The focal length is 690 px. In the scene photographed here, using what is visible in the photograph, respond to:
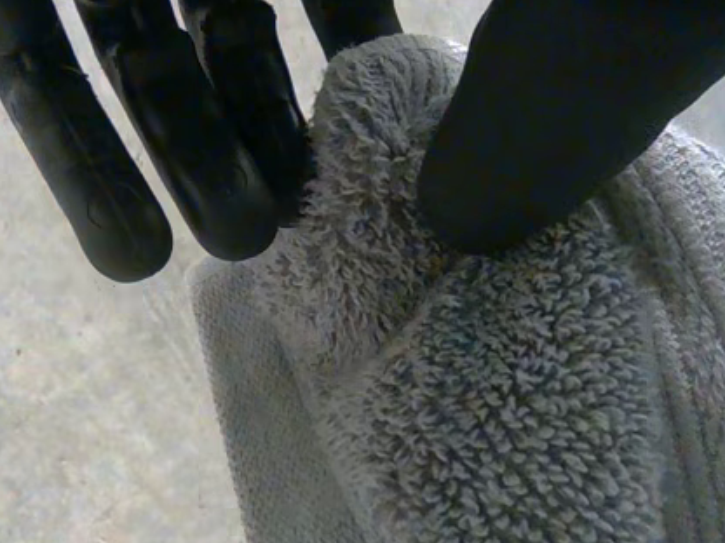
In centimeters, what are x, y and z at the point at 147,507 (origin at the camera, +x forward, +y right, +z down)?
(66.0, -21.2, 23.2)

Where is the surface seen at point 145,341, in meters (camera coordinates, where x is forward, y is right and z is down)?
(0.670, -0.217, 0.070)

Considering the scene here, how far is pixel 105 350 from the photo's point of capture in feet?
2.137

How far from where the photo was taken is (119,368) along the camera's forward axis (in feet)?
2.154

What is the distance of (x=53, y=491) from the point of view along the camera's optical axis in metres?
0.619

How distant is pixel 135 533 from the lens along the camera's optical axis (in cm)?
65.2

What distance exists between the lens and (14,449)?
606 mm

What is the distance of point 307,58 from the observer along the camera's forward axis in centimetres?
78.0

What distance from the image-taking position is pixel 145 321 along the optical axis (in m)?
0.672

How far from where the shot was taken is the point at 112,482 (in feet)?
2.117

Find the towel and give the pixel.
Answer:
(537,502)
